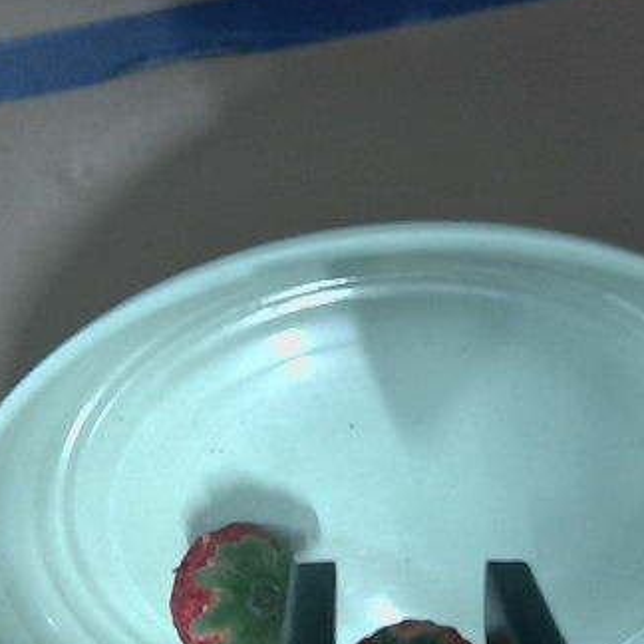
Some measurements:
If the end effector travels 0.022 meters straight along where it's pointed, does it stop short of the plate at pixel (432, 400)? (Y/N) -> Y.
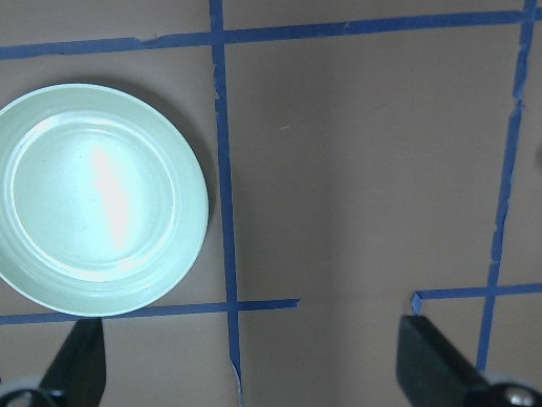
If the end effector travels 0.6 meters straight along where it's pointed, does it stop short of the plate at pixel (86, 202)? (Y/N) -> N.
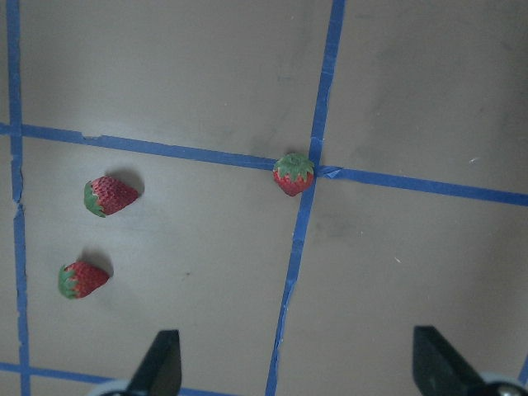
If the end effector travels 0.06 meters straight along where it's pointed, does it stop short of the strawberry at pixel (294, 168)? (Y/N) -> Y.
